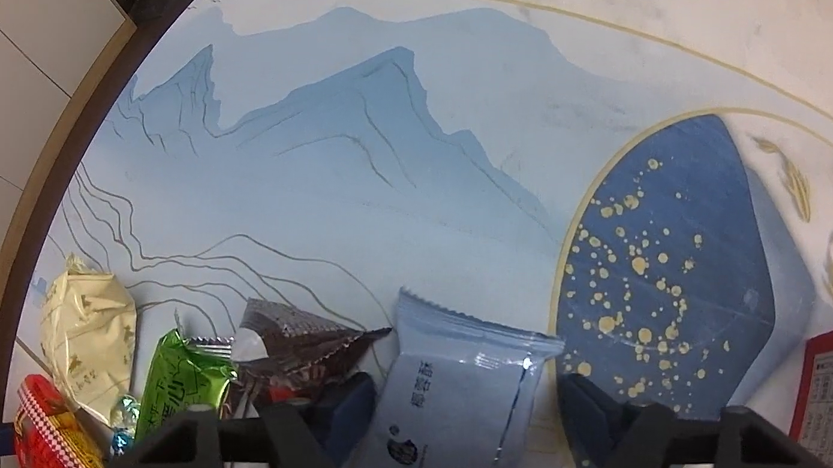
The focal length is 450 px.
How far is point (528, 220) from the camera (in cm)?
18.4
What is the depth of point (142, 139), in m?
0.21
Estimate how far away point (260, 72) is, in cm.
21.4
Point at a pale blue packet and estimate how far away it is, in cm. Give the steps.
Position in the image: (448, 431)
Endpoints: (381, 394), (523, 439)
Size in pixels = sqrt((523 - 381)^2 + (439 - 394)^2) = 149 px
Physical size ≈ 5.0 cm
Distance = focal length * physical size / size in pixels = 450 * 5.0 / 149 = 15.1 cm
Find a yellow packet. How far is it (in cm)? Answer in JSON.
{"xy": [105, 325], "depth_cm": 14.9}
